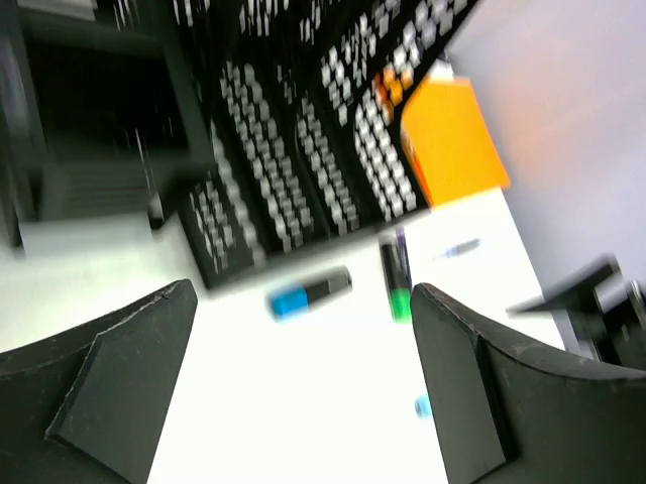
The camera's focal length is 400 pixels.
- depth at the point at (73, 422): 77 mm
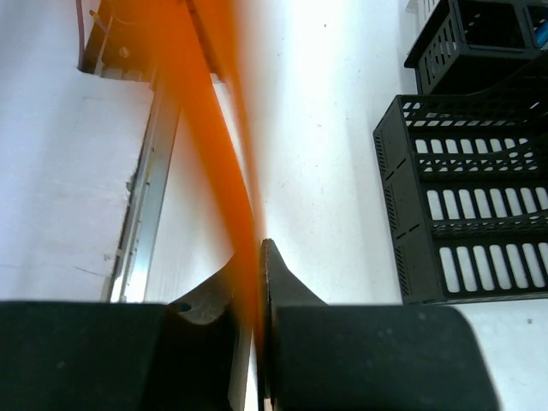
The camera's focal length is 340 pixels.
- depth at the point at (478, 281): 430 mm
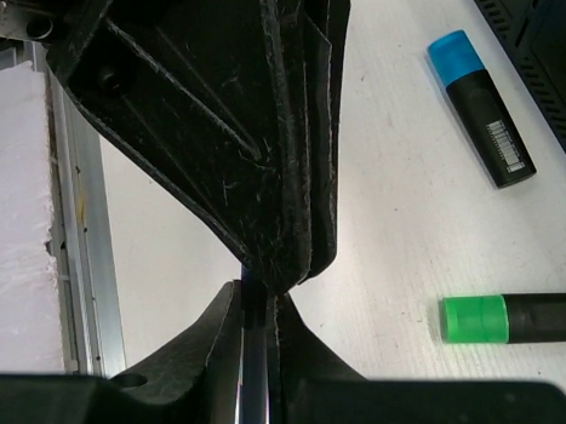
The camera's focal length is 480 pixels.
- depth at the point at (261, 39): 107 mm
